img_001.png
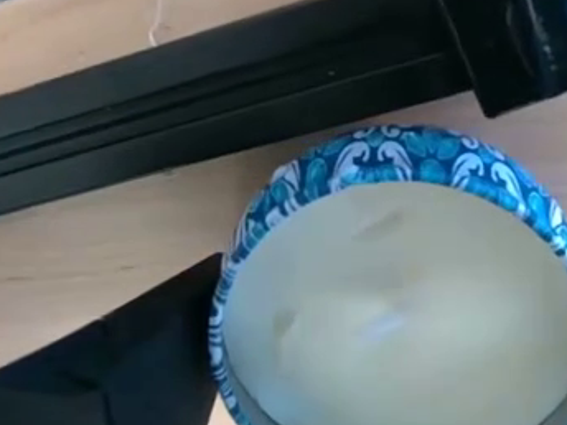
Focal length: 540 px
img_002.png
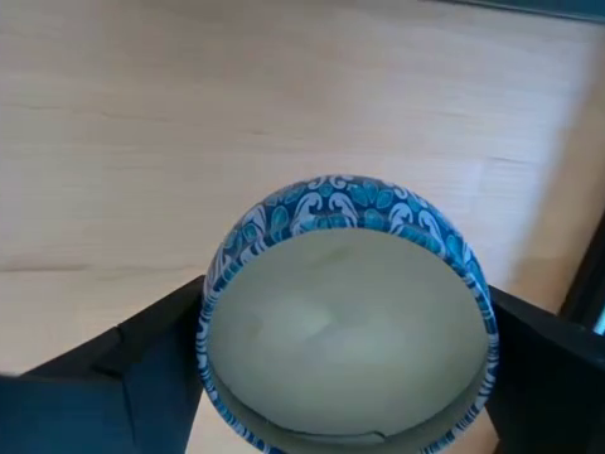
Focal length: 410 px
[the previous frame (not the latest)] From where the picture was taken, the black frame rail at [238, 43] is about 81 mm away.
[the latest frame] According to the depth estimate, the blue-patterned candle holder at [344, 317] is 82 mm from the camera.
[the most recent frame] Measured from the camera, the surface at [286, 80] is 134 mm away.
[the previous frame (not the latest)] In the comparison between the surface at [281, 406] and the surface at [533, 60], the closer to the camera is the surface at [533, 60].
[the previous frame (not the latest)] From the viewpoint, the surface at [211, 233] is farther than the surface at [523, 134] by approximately 21 mm.
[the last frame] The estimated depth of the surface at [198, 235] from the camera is 152 mm.
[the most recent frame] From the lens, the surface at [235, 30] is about 124 mm away.
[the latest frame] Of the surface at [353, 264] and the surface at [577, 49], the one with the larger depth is the surface at [577, 49].
